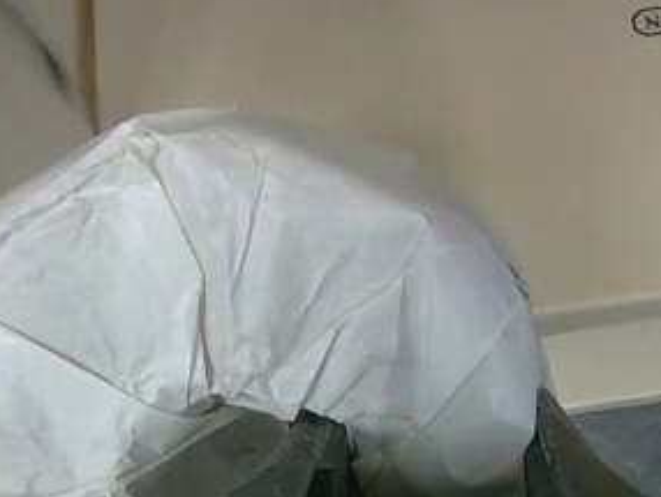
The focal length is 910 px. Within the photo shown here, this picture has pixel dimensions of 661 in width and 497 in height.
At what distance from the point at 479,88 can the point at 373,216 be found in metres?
0.15

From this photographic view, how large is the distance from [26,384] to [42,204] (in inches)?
1.01

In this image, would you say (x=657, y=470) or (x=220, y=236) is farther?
(x=657, y=470)

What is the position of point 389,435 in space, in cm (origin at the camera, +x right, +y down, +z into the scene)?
(0.8, 2.6, 12.4)

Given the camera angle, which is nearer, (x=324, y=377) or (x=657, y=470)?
(x=324, y=377)

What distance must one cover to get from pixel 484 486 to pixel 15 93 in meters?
0.16

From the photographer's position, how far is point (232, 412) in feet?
0.43

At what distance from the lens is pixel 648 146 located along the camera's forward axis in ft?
0.83

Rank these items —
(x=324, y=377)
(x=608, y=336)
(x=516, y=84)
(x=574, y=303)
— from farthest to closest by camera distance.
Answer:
(x=608, y=336) → (x=516, y=84) → (x=574, y=303) → (x=324, y=377)

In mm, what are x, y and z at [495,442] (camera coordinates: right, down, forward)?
(23, 27, 123)

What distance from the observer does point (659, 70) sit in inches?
10.28

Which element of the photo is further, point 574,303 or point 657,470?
point 657,470

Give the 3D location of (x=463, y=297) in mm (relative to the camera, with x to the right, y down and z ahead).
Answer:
(19, 7, 124)

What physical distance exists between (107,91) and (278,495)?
0.21 m

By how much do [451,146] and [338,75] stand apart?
0.04 meters

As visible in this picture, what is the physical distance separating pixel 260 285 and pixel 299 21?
17.5 centimetres

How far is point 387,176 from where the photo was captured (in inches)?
5.30

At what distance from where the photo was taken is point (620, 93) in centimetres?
26.1

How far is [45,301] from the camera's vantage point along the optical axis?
5.22 inches

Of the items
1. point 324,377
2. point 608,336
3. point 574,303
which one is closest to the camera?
point 324,377

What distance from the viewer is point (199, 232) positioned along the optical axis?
5.07 inches

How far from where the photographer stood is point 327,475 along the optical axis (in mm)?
104

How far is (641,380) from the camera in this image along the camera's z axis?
1.411 ft
